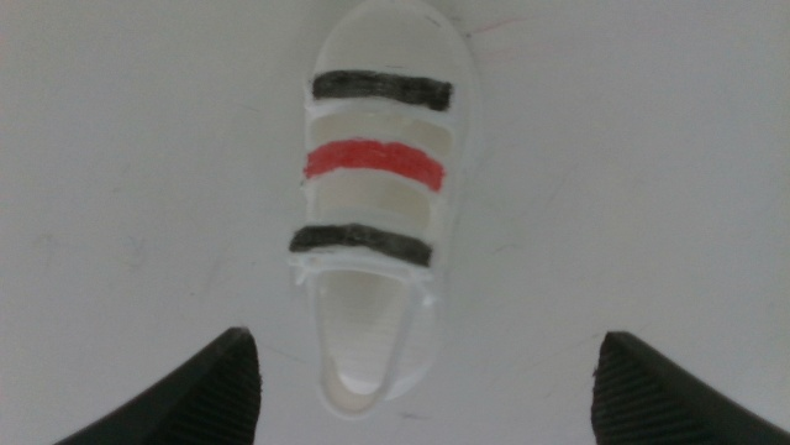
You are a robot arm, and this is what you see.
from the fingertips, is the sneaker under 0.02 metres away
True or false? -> False
